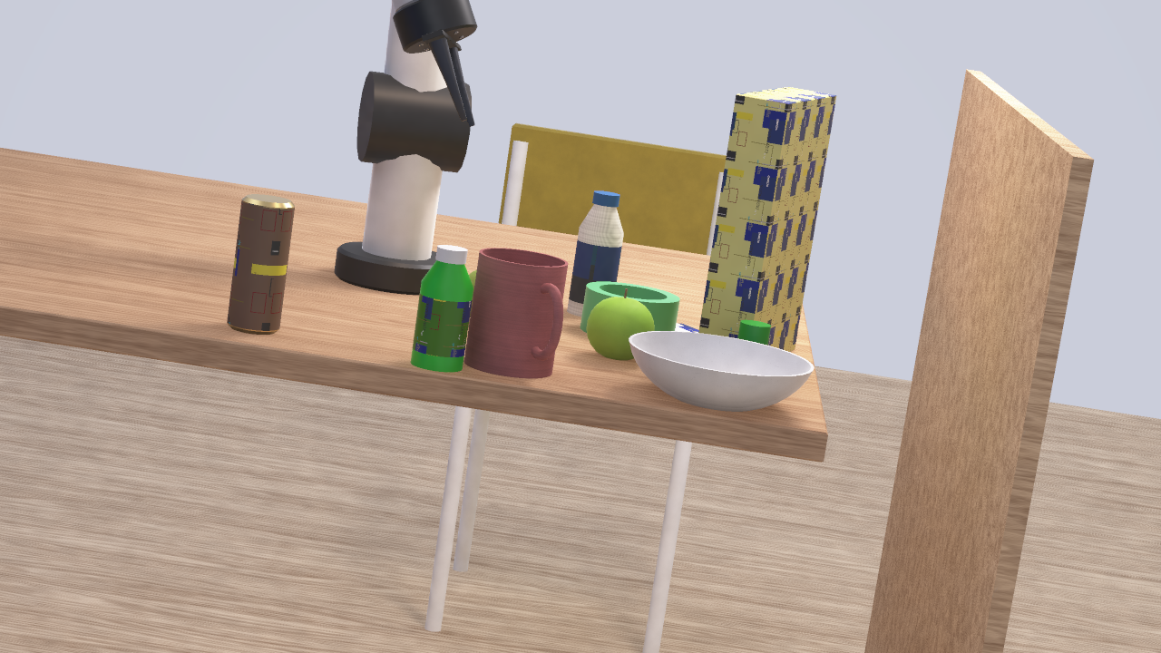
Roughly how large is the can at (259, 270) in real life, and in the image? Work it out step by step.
Actual size ~ 13.9 cm
Edge pixels: (252, 333), (269, 195)
Apparent size = sqrt((269 - 252)**2 + (333 - 195)**2) = 139 px
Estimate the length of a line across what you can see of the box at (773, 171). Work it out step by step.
Actual size ~ 26.0 cm
Edge pixels: (749, 319), (787, 87)
Apparent size = sqrt((787 - 749)**2 + (319 - 87)**2) = 235 px
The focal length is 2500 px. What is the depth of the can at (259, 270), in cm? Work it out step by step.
Depth = focal length * actual size / apparent size = 2500 * 13.9 / 139 = 250.0 cm
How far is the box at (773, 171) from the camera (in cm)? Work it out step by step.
Depth = focal length * actual size / apparent size = 2500 * 26.0 / 235 = 276.6 cm
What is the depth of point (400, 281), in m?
2.811
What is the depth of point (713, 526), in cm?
529.6
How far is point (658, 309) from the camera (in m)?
2.729
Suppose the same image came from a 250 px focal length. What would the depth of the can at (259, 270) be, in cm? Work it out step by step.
Depth = focal length * actual size / apparent size = 250 * 13.9 / 139 = 25.0 cm
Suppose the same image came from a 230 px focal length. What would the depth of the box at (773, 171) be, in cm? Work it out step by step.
Depth = focal length * actual size / apparent size = 230 * 26.0 / 235 = 25.4 cm
